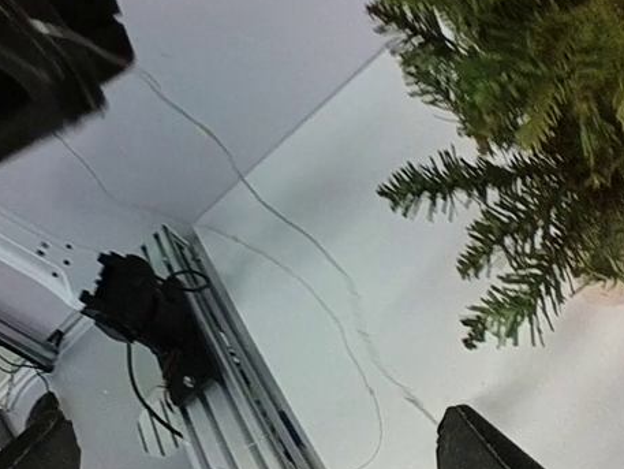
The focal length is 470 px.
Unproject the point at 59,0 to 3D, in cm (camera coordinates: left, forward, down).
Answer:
(9.4, 14.3, -8.8)

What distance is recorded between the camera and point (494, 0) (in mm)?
159

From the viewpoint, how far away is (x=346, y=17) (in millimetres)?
664

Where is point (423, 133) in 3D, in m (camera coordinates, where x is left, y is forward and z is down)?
(-0.143, 0.573, -0.125)

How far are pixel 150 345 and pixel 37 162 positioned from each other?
293mm

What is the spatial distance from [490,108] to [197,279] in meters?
0.536

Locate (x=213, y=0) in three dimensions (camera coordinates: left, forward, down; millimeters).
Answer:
(126, 560, -310)

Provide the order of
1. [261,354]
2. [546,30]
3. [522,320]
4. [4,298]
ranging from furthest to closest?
[4,298] > [261,354] > [522,320] > [546,30]

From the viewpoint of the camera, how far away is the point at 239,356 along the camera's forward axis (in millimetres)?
526

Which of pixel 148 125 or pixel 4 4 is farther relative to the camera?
pixel 148 125

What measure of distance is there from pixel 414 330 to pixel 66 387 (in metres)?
0.547

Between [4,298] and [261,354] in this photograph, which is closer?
[261,354]

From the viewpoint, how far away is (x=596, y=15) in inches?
5.48

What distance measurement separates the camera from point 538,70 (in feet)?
0.484

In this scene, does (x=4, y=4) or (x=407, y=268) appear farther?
(x=407, y=268)

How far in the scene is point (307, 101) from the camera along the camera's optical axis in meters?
0.711

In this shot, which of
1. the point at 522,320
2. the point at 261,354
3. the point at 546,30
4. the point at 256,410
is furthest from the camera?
the point at 261,354

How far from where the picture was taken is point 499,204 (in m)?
0.214

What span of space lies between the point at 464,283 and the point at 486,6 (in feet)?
1.033

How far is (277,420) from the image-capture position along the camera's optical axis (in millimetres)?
454

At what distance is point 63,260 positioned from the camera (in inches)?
17.42

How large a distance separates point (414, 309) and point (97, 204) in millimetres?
464

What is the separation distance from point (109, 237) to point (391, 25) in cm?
58.1
